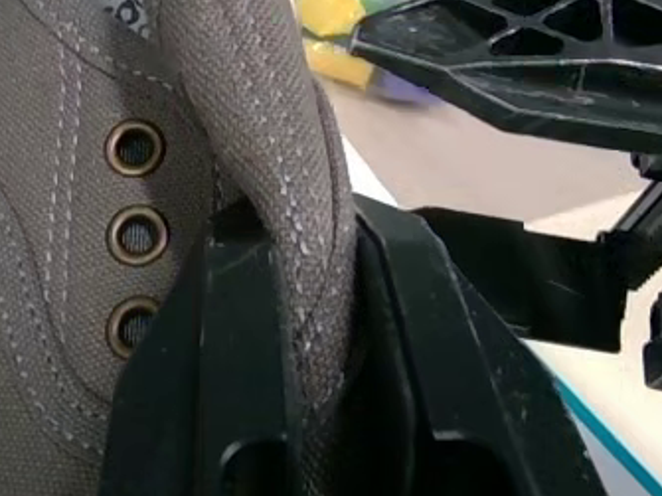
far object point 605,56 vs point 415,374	point 605,56
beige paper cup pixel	beige paper cup not visible
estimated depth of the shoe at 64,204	10 cm
